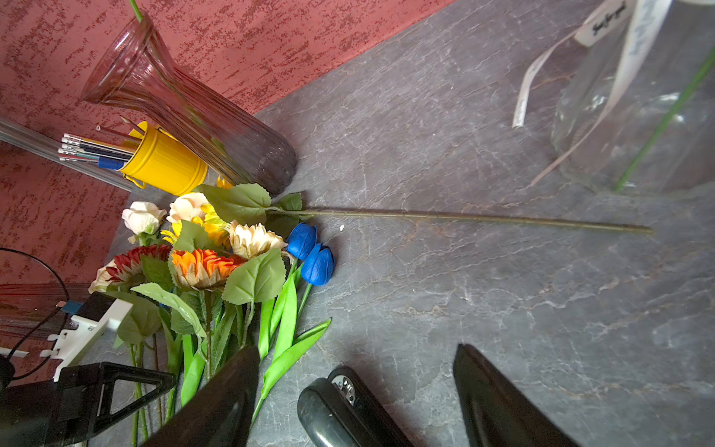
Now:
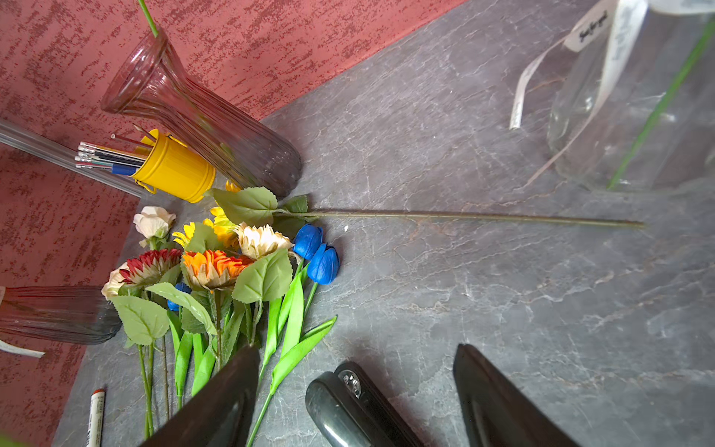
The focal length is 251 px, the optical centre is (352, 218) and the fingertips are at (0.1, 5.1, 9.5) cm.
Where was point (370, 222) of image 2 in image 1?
[366, 222]
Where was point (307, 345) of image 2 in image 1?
[300, 348]
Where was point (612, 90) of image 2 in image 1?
[627, 88]
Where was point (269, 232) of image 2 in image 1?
[261, 231]
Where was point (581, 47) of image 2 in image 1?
[593, 42]
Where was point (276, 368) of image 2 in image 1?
[267, 372]
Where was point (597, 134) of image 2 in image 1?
[606, 134]
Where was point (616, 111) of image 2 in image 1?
[628, 110]
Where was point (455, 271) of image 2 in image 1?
[454, 274]
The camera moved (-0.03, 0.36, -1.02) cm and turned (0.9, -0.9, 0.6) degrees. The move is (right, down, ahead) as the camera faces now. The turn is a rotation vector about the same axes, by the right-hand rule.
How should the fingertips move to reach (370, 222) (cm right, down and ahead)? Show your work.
Match in image 1: (366, 222)
Lens distortion: small
Without the rotation = (366, 222) rotated by (-0.9, 0.9, -0.6) degrees = (370, 226)
Parallax in y = 226 − 222 = 4 px, too small to triangulate
Depth by eye ≈ 30.6 cm
Right of the camera = (x − centre x) × depth / focal length = (370 − 352) × 30.6 / 251 = 2.2 cm
Down from the camera = (y − centre y) × depth / focal length = (222 − 218) × 30.6 / 251 = 0.5 cm
From the fingertips = (right, down, depth) − fingertips = (2.2, 0.5, 30.6) − (0.1, 5.1, 9.5) = (2.1, -4.6, 21.1) cm
Is that point where the fingertips would close? no
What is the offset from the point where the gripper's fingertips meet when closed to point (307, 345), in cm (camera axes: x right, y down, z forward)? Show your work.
Match in image 1: (300, 348)
Lens distortion: small
Without the rotation = (300, 348) rotated by (-0.9, 0.9, -0.6) degrees = (305, 353)
Parallax in y = 353 − 345 = 8 px, too small to triangulate
Depth by eye ≈ 27.7 cm
Right of the camera ≈ -5.0 cm
Down from the camera ≈ 13.1 cm
From the fingertips = (right, down, depth) − fingertips = (-5.0, 13.1, 27.7) − (0.1, 5.1, 9.5) = (-5.1, 8.0, 18.2) cm
Is that point where the fingertips would close? no
